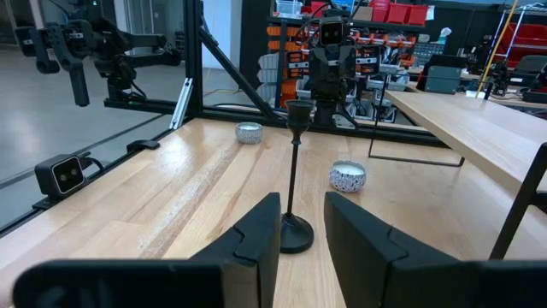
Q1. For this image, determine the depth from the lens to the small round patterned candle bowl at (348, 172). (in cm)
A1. approx. 45.1cm

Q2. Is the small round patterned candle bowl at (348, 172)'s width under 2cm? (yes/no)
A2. no

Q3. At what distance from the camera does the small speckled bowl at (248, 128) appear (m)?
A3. approx. 0.621m

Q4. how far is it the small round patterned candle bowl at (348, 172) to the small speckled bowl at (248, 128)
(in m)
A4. approx. 0.262m

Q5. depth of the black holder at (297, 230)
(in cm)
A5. approx. 34.5cm

